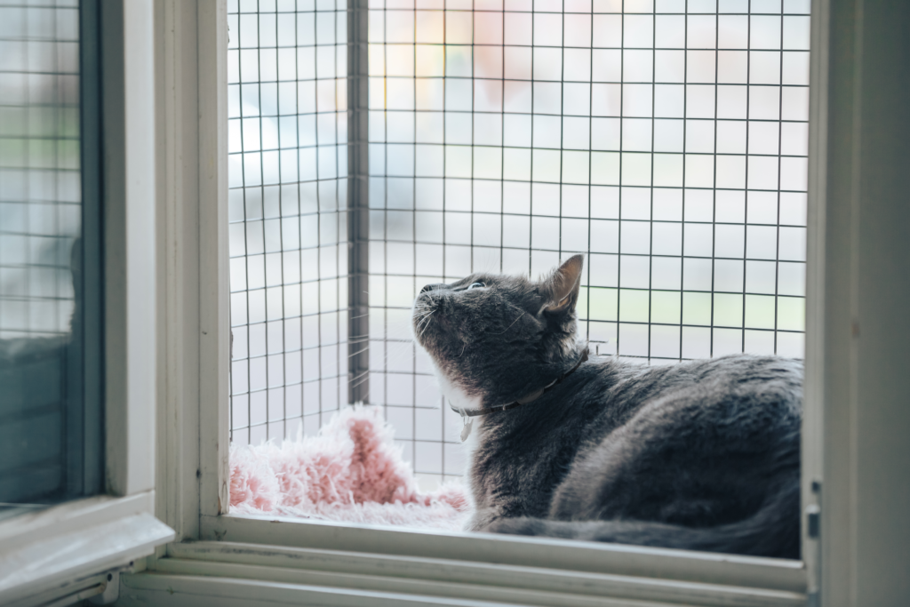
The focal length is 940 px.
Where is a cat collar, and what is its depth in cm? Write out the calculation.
Pixel: (513, 404)
Endpoints: (461, 429), (586, 358)
Size in pixels = sqrt((586 - 461)^2 + (429 - 358)^2) = 144 px
Actual size: about 10.8 cm
Depth = focal length * actual size / size in pixels = 940 * 10.8 / 144 = 70.5 cm
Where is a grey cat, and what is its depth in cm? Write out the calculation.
Pixel: (612, 427)
Endpoints: (416, 337), (798, 508)
Size in pixels = sqrt((798 - 416)^2 + (508 - 337)^2) = 419 px
Actual size: about 26.7 cm
Depth = focal length * actual size / size in pixels = 940 * 26.7 / 419 = 59.9 cm
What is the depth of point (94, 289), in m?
0.473
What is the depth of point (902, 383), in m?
0.445
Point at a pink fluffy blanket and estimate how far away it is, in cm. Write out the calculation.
Pixel: (341, 478)
Endpoints: (230, 465), (465, 494)
Size in pixels = sqrt((465 - 230)^2 + (494 - 465)^2) = 237 px
Actual size: about 19.3 cm
Depth = focal length * actual size / size in pixels = 940 * 19.3 / 237 = 76.5 cm
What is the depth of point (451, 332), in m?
0.713
